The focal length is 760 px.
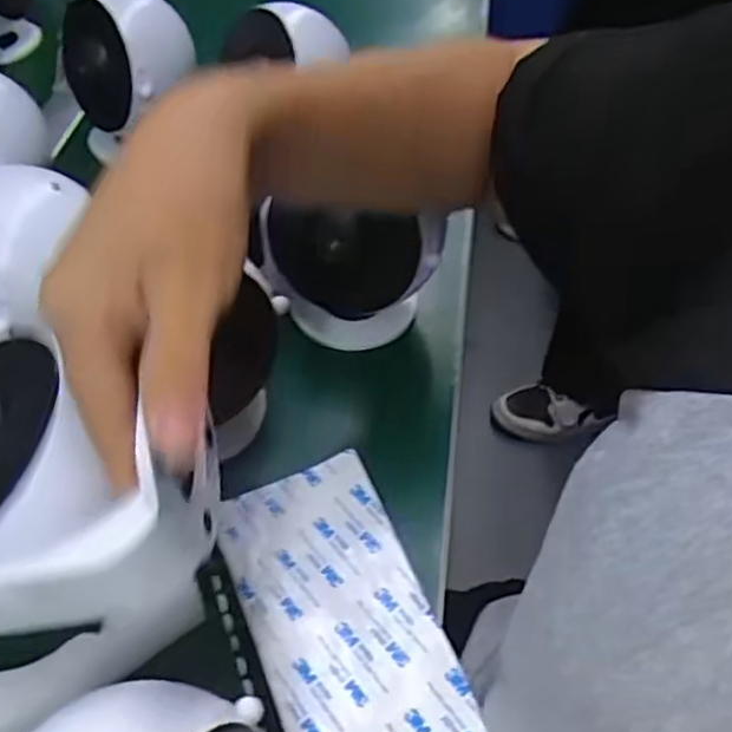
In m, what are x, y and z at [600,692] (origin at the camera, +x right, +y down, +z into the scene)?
(0.075, 0.105, 0.252)

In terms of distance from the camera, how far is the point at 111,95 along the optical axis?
565 millimetres

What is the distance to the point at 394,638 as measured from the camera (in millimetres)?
374

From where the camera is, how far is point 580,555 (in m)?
0.272

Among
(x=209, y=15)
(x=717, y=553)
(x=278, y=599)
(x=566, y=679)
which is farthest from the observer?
(x=209, y=15)

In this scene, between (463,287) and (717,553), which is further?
(463,287)

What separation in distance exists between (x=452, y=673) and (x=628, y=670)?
138 millimetres

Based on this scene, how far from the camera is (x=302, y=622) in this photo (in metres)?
0.377

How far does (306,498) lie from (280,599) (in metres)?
0.060

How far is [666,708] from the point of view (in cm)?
23.7

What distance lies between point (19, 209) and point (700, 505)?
354mm

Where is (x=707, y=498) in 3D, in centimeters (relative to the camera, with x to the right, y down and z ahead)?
(10.1, 3.9, 23.3)

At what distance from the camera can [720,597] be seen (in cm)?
22.6

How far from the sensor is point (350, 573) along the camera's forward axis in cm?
39.6

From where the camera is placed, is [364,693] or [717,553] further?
[364,693]

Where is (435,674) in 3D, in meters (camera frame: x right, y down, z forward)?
(0.032, 0.147, 0.366)

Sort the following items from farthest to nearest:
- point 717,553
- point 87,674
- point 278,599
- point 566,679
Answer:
point 278,599 > point 87,674 > point 566,679 > point 717,553

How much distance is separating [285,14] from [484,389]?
0.896 meters

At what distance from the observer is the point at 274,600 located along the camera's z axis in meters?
0.382

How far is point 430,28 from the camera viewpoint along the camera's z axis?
91.3 centimetres

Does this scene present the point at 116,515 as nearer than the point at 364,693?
Yes

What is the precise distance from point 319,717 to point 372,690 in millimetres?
28

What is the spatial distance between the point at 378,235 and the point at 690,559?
24.5 cm
